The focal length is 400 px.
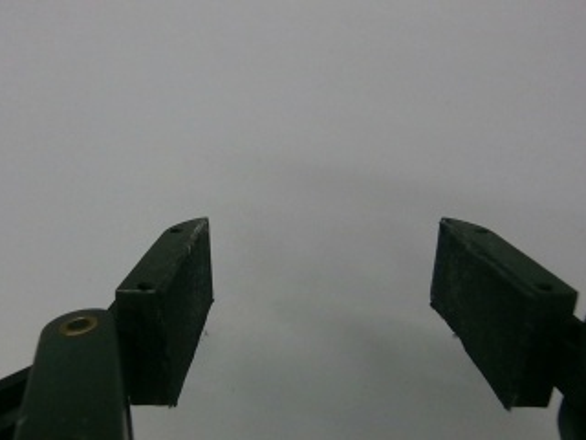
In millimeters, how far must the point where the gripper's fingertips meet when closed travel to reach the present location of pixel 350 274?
31

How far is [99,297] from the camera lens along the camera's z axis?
0.133m

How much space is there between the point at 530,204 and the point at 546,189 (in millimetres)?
12

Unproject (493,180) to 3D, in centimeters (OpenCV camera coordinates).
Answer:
(8.2, -1.6, 16.3)

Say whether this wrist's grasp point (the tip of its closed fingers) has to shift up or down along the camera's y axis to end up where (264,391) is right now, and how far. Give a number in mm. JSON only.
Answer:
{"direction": "down", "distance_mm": 43}

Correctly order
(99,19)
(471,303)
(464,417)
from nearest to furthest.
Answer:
1. (471,303)
2. (464,417)
3. (99,19)

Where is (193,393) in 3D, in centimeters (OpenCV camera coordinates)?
(-2.9, 5.0, 11.5)

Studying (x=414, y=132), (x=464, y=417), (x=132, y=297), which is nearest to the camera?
(x=132, y=297)

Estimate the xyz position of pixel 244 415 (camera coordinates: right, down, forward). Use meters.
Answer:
(-0.014, 0.055, 0.112)

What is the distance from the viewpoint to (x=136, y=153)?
0.174 m

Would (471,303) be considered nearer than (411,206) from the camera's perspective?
Yes

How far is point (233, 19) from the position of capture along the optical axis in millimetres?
243

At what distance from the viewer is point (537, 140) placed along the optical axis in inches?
6.98

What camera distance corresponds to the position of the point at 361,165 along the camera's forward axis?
0.169 m

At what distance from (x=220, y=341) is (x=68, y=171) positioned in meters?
0.103

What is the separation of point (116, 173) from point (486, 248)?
145 millimetres

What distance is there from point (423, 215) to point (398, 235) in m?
0.014

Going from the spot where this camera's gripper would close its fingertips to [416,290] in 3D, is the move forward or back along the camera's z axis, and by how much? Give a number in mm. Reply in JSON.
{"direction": "forward", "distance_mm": 22}

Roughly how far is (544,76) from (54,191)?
0.789 feet

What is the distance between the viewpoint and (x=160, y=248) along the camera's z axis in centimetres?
8.1

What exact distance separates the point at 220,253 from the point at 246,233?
1.2cm

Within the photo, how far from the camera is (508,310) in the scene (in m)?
0.072

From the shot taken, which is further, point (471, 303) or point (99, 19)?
point (99, 19)

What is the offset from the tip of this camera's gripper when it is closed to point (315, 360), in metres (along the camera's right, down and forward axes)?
(-0.001, 0.036, 0.008)

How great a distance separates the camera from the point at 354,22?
9.39 inches

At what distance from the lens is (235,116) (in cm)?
18.8

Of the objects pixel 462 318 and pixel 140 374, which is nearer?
pixel 140 374
